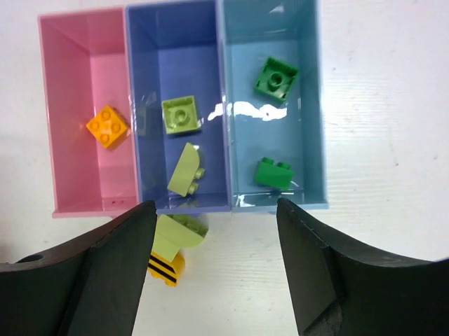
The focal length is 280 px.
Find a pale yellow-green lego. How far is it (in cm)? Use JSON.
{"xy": [187, 171], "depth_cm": 25.6}
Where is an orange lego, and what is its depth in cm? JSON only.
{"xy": [106, 126], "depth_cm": 27.4}
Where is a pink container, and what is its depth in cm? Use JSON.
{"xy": [83, 45], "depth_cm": 27.1}
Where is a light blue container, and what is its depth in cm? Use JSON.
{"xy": [259, 29], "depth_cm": 26.2}
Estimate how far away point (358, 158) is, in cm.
27.8
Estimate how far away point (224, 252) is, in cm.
29.3
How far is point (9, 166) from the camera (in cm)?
30.8
